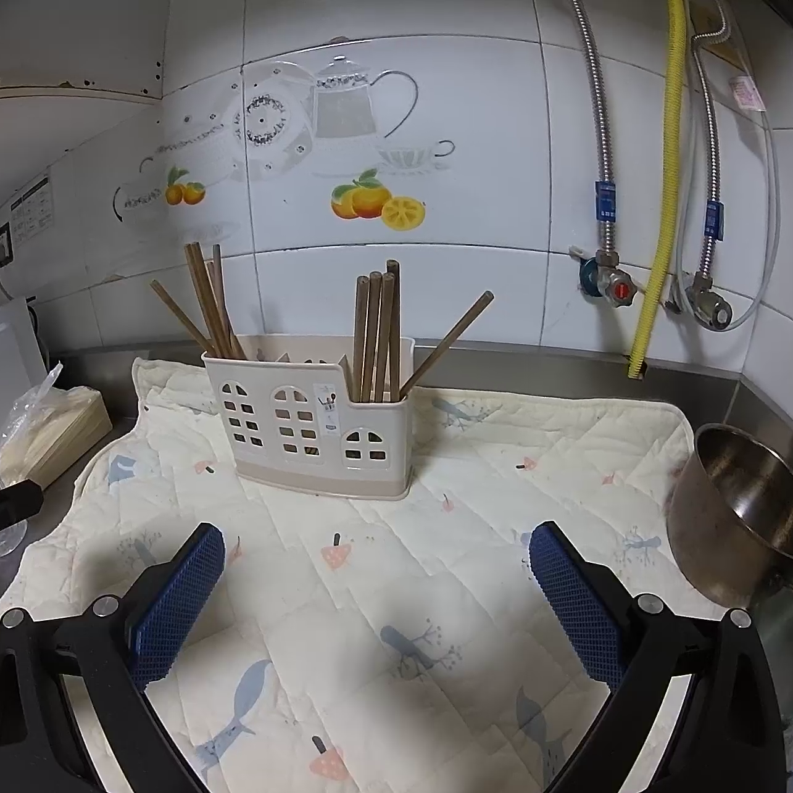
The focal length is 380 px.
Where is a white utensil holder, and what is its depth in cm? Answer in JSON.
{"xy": [294, 427], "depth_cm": 33.7}
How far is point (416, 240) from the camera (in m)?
0.366
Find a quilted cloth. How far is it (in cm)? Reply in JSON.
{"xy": [369, 650], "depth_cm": 23.0}
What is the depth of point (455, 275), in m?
0.378
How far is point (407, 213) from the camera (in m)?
0.352
